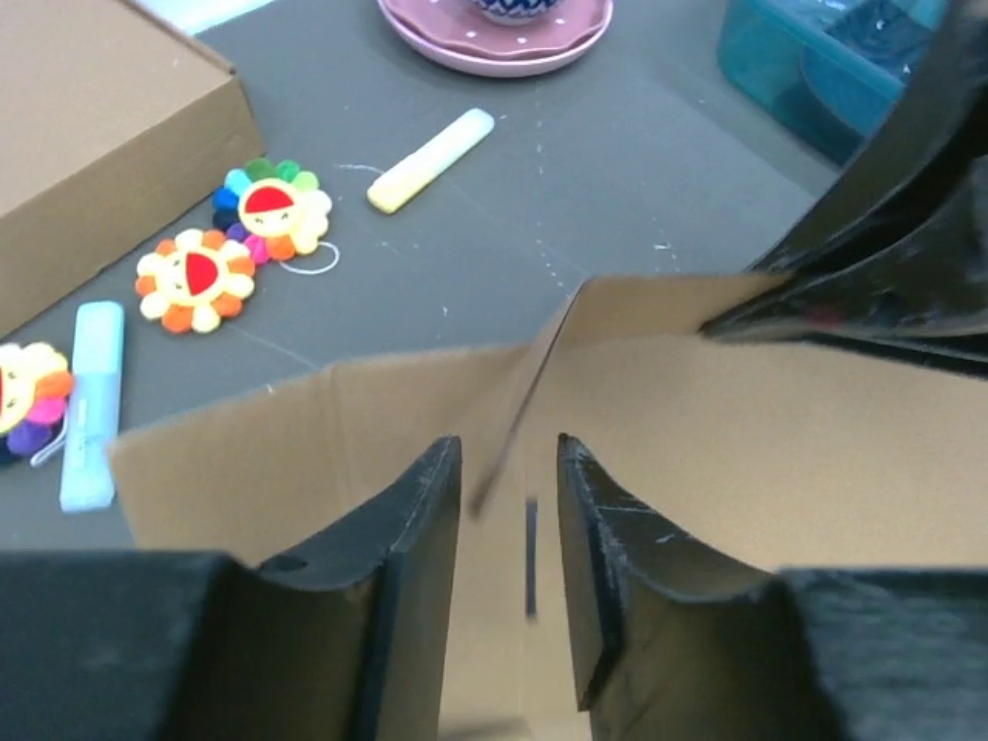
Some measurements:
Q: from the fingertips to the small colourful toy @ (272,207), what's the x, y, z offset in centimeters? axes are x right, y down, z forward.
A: (-14.6, -12.3, 23.0)
